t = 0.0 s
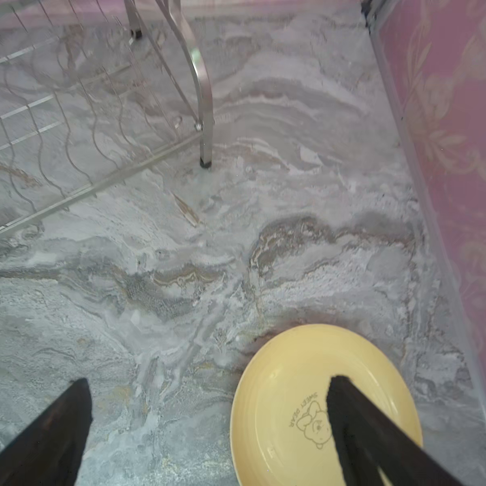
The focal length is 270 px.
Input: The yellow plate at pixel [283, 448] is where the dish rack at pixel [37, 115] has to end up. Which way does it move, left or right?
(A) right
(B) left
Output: A
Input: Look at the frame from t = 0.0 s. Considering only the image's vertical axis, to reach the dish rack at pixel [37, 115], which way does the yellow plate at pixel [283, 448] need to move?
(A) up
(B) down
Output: A
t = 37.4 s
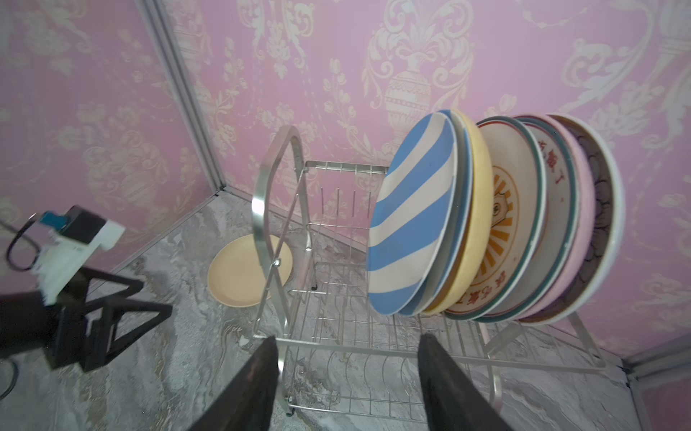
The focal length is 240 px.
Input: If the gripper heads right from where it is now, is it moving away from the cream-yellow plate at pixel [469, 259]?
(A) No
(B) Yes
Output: A
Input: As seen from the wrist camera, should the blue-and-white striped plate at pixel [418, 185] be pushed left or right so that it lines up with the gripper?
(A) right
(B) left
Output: B
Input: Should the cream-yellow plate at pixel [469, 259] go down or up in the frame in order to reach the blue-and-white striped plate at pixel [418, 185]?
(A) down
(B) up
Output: B
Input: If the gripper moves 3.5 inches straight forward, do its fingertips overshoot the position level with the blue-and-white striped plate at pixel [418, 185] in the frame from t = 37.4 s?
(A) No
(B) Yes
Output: A
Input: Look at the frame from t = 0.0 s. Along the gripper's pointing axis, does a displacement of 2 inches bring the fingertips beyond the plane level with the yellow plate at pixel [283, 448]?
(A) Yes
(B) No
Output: B
